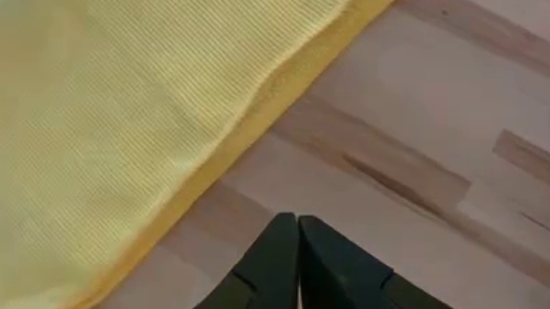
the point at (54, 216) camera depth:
0.232 metres
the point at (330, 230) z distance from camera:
0.096 metres
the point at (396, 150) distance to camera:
0.217 metres
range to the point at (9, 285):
0.235 metres
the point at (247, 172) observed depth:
0.223 metres
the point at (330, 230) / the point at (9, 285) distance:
0.212 metres
